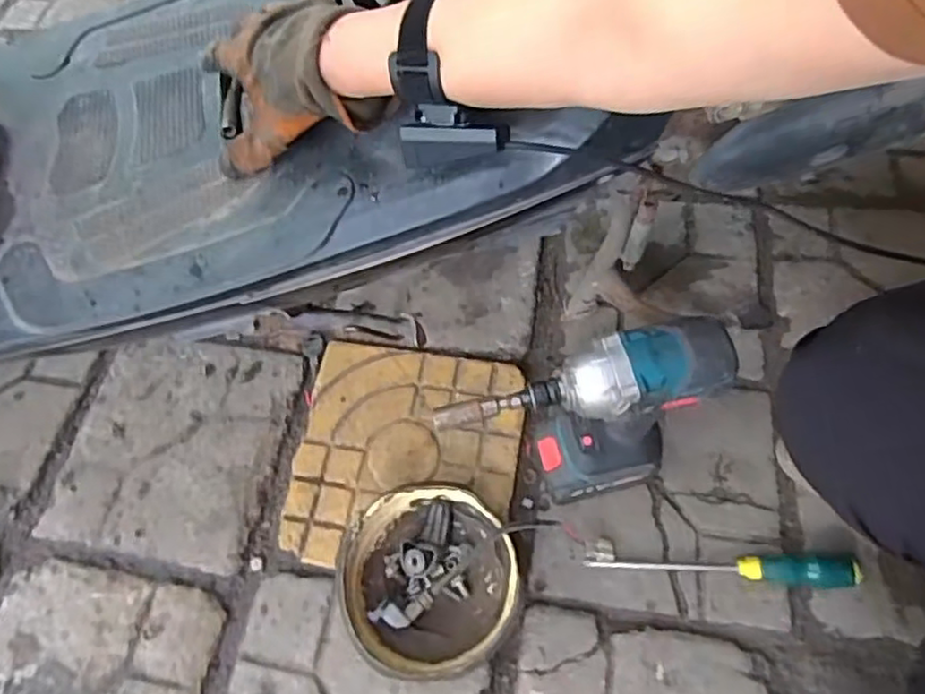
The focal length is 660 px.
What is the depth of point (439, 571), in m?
0.62
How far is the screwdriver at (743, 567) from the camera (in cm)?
63.0
